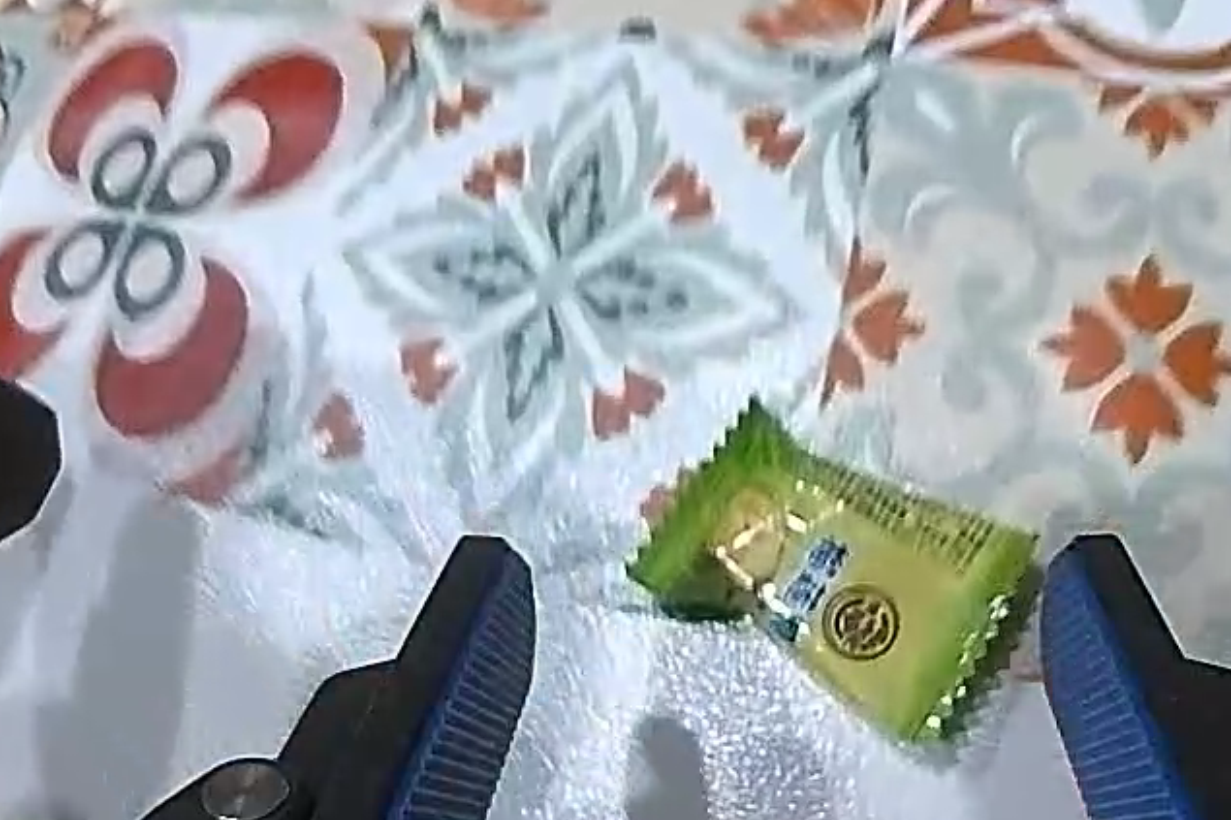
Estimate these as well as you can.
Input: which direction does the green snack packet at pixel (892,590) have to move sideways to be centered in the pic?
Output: Left.
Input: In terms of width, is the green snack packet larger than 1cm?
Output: Yes.
